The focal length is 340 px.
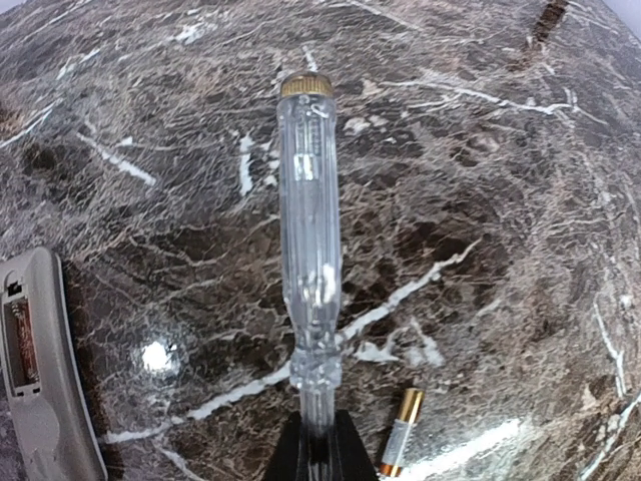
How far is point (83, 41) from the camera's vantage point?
0.750ft

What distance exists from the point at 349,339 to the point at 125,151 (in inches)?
6.69

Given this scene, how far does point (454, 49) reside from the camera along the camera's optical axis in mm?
236

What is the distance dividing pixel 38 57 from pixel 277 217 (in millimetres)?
301

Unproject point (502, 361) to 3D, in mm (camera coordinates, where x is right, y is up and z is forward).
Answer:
(100, -63, 154)

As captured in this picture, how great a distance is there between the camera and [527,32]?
26.3 centimetres

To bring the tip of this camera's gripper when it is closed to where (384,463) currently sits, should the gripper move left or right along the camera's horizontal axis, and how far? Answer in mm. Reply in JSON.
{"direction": "right", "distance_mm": 30}

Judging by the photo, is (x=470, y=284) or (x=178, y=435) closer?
(x=178, y=435)

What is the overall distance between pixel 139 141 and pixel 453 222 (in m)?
0.193

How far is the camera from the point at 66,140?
18.9 centimetres

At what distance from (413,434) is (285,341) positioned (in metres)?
0.077

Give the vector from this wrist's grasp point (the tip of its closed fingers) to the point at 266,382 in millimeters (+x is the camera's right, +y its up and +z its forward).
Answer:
(-23, -10, 55)

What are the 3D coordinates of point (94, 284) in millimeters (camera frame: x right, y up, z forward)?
(-117, -23, 158)

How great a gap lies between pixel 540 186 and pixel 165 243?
0.766 ft

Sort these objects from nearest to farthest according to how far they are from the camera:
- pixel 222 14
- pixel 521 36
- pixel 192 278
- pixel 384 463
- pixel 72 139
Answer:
1. pixel 384 463
2. pixel 192 278
3. pixel 72 139
4. pixel 222 14
5. pixel 521 36

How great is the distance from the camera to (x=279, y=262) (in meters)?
0.168

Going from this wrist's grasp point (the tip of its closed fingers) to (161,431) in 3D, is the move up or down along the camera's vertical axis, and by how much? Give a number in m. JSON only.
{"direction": "down", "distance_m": 0.036}

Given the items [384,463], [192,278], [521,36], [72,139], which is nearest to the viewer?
[384,463]

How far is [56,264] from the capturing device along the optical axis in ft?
0.493

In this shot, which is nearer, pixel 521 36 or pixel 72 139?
pixel 72 139

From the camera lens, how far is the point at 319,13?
24.1 cm

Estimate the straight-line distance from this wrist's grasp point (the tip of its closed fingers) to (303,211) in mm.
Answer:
63

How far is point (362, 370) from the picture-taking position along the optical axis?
0.497ft

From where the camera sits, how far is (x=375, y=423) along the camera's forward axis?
5.62 inches

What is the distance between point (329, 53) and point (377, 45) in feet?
0.131

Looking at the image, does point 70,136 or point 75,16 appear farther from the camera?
point 75,16

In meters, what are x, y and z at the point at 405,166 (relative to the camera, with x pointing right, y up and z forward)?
(0.054, 0.043, 0.191)
